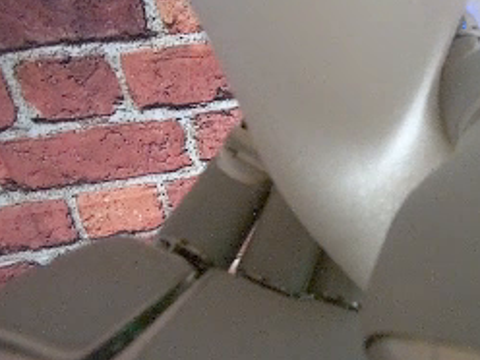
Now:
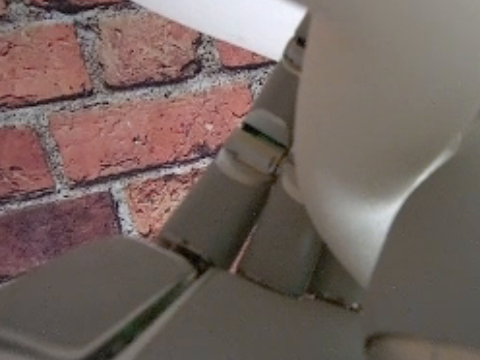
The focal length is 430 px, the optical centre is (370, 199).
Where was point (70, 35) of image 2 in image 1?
out of view
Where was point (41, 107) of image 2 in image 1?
out of view
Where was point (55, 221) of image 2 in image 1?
out of view
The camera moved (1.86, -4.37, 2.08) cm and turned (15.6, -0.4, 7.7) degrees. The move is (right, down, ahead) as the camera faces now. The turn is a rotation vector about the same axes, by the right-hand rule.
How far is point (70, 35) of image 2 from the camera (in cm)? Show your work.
Same point in image 1: out of view, so can't triangulate
Estimated depth ≈ 37.5 cm
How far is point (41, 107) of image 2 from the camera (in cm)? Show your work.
Same point in image 1: out of view, so can't triangulate
Estimated depth ≈ 37.8 cm
